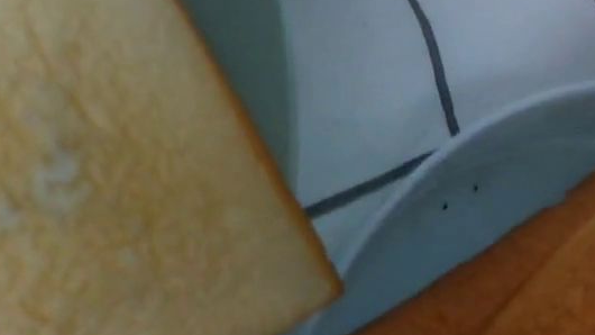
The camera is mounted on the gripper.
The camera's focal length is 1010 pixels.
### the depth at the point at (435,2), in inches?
~7.9 in.

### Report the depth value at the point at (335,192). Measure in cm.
~17.9 cm.

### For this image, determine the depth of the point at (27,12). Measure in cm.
~11.1 cm.

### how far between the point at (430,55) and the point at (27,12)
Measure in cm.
~10.3 cm.

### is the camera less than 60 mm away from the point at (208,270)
No.

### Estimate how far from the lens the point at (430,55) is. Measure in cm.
~19.8 cm.

